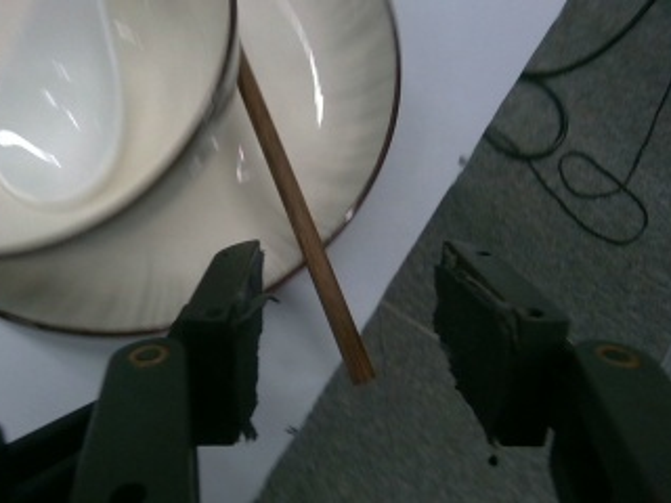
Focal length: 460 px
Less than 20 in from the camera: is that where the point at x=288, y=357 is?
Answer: yes
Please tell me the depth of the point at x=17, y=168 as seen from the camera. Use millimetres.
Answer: approximately 141 mm
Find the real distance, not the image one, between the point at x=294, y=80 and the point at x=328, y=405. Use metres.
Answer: approximately 0.705 m
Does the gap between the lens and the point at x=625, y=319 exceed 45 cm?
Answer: yes
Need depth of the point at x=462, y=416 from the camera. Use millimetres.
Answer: approximately 830 mm
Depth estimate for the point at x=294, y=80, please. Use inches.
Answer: approximately 6.9 in
